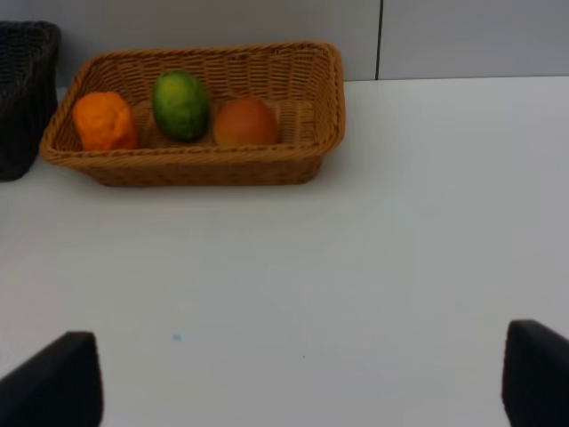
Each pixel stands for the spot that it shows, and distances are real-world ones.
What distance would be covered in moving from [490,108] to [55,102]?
0.50 meters

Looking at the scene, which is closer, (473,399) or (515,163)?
(473,399)

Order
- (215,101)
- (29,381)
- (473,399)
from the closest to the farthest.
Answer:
(29,381) → (473,399) → (215,101)

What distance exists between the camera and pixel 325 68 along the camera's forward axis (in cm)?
59.9

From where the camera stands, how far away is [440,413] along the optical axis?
0.38 meters

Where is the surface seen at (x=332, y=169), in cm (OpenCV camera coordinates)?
(5.1, -5.1, 56.1)

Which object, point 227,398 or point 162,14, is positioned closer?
point 227,398

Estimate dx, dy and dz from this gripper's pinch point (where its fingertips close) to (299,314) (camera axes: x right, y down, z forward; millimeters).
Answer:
(8, 49, 321)

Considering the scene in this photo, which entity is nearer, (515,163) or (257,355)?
(257,355)

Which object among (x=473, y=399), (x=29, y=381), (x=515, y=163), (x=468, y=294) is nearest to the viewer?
(x=29, y=381)

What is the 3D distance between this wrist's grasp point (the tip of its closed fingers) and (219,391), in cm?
30.2

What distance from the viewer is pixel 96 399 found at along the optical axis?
11.7 centimetres

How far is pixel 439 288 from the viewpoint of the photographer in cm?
44.8

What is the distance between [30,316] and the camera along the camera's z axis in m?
0.46

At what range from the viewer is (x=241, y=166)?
20.16 inches

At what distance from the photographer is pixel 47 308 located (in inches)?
18.32

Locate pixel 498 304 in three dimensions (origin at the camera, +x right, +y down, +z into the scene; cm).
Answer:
(17.2, 7.0, 43.3)

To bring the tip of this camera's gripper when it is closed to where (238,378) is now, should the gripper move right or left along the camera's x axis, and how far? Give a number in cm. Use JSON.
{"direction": "left", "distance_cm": 3.8}

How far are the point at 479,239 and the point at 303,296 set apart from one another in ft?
0.55

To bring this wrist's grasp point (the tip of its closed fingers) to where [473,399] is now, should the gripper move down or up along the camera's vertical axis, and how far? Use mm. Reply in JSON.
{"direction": "down", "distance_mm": 98}

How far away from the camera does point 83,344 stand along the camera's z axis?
11.0 centimetres

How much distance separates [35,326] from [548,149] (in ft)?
1.70

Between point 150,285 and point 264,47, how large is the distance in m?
0.30

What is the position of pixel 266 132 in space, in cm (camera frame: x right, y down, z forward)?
(-1.7, -8.6, 53.7)

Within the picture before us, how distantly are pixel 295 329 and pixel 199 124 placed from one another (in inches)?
10.18

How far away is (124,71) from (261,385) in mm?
413

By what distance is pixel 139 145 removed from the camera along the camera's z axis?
0.57 meters
